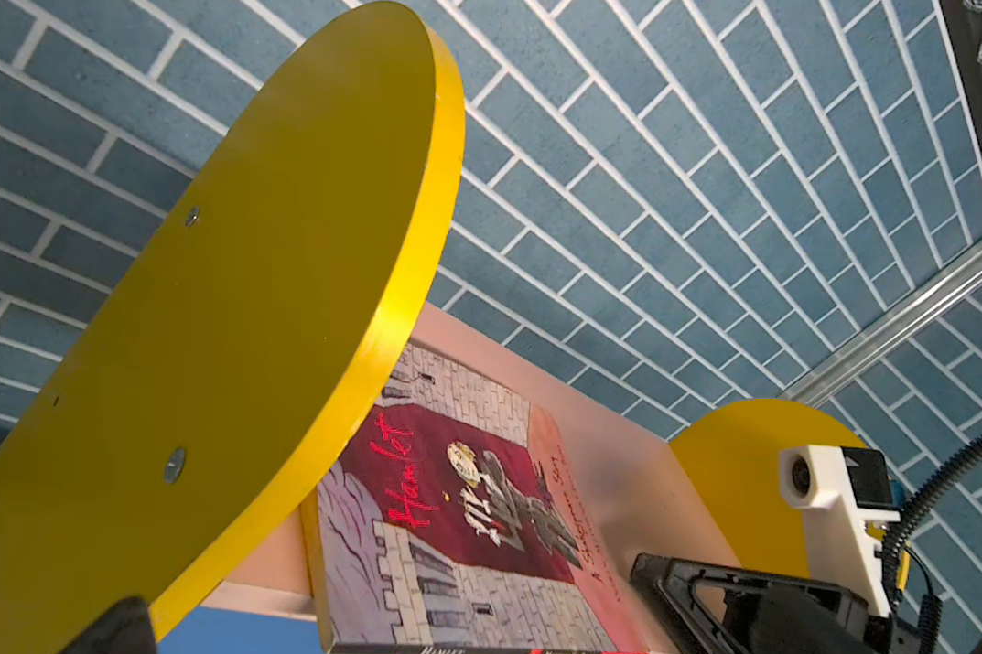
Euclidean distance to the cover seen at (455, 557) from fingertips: 14.7 cm.
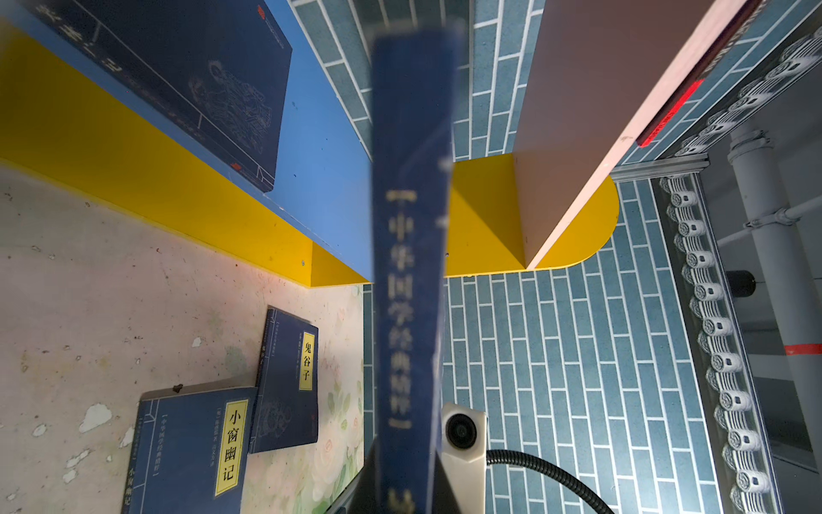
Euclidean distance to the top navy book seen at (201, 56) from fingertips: 22.3 cm.
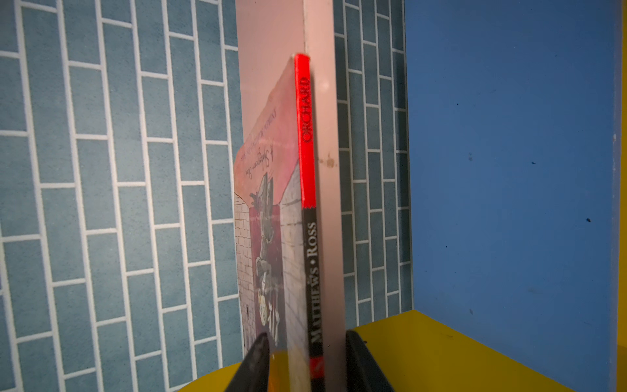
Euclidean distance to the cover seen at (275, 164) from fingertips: 6.9 cm.
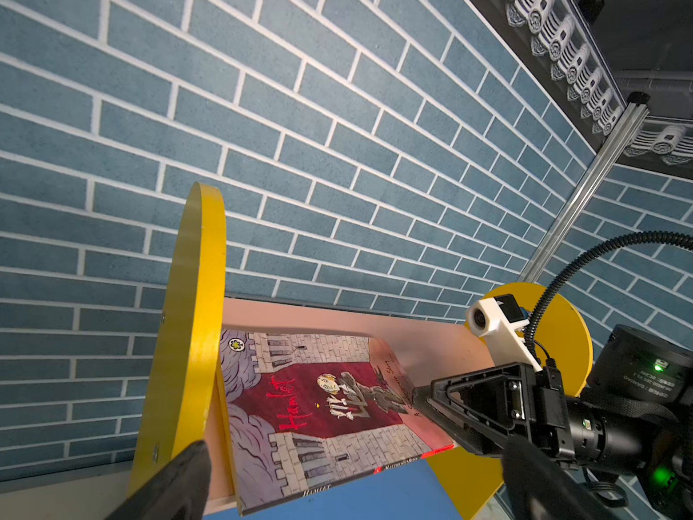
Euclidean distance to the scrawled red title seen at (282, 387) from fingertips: 15.7 cm.
